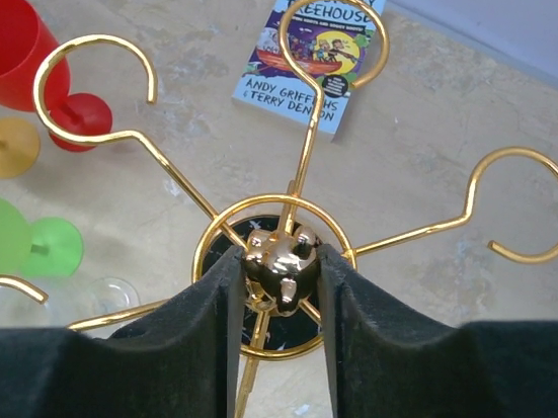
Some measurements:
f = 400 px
Operator: Estimate the camera's range to the surface at (x=76, y=271). Give it in inches. Use a full sentence.
Robot: The depth of the surface at (x=76, y=271) is 17.4 inches.
Operator: Could you check if the surface at (x=360, y=152) is closer to the camera than 10 inches?
Robot: No
Operator: What distance separates the surface at (x=385, y=297) from the camera? Give it in inches. Use a full sentence.
Robot: The range from the camera to the surface at (x=385, y=297) is 3.7 inches.
Operator: If you measured from the camera, would the surface at (x=262, y=378) or the surface at (x=16, y=44) be closer? Use a full sentence.
Robot: Between the surface at (x=262, y=378) and the surface at (x=16, y=44), the one more in the foreground is the surface at (x=16, y=44).
Operator: Using depth, how far is the surface at (x=41, y=142) from the surface at (x=360, y=152)? Give it in inches. Use a full sentence.
Robot: The straight-line distance between the surface at (x=41, y=142) and the surface at (x=360, y=152) is 15.0 inches.
Operator: Find the distance between the surface at (x=41, y=142) and the camera. Give it in inches. Use a full sentence.
Robot: From the lens, the surface at (x=41, y=142) is about 18.3 inches away.
